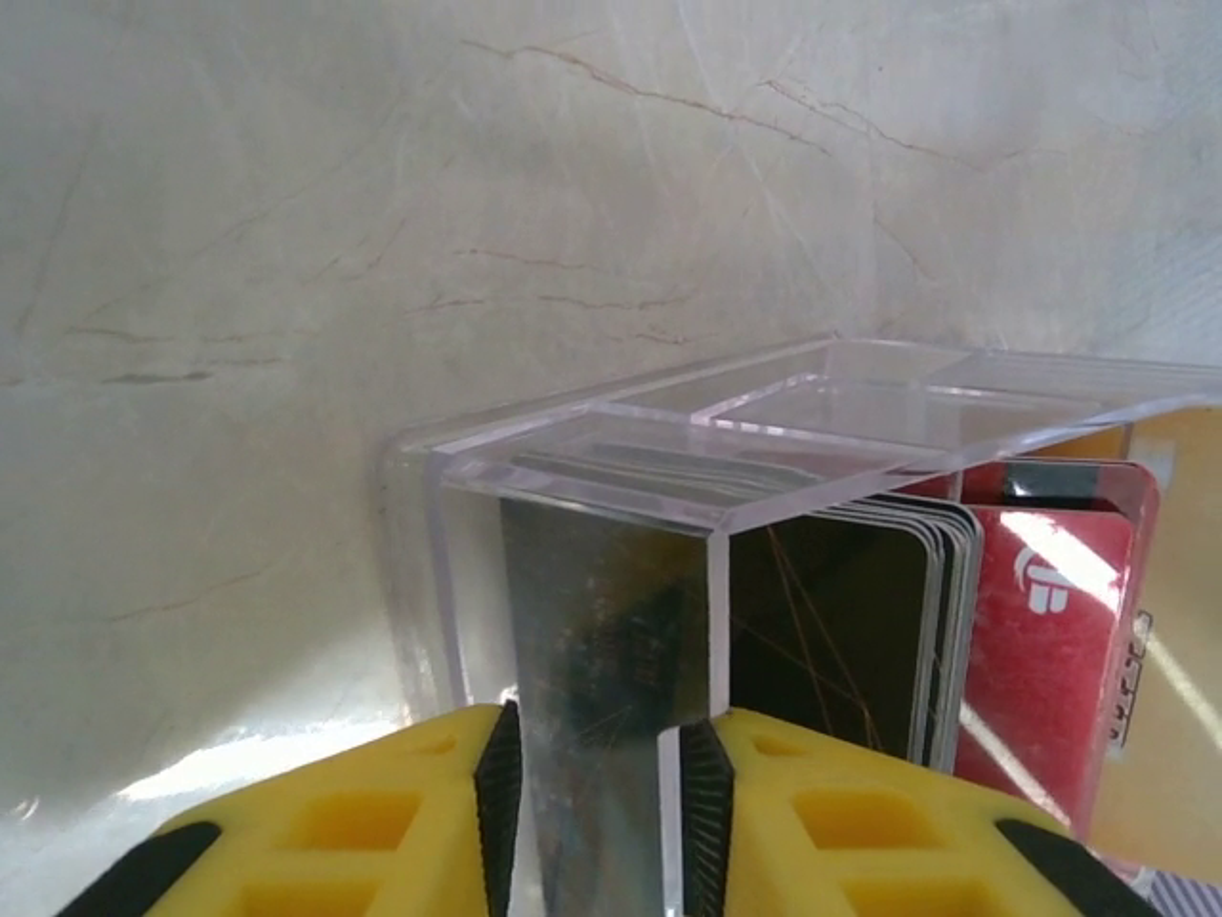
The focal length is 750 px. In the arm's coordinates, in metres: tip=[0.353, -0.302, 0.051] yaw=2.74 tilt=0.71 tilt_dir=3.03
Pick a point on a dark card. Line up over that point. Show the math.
Dark card: at (841, 631)
Going straight down, the gripper lands at: (606, 744)
Error right in the picture ≈ 0.027 m
Error up in the picture ≈ 0.013 m
Picture right, in the arm's axes = (cos(yaw), sin(yaw)) = (cos(2.74), sin(2.74)) = (-0.920, 0.391)
Picture up, in the arm's axes = (-sin(yaw), cos(yaw)) = (-0.391, -0.920)
Move = error right × picture right + error up × picture up = 0.027 × (-0.920, 0.391) + 0.013 × (-0.391, -0.920) = (-0.030, -0.001) m
Target = tip + move = (0.353, -0.302) + (-0.030, -0.001) = (0.323, -0.303) m
Length of the move = √((-0.030)² + (-0.001)²) = 0.030 m
Lined up to begin with (within 0.02 m)? 0.030 ≥ 0.02, so no
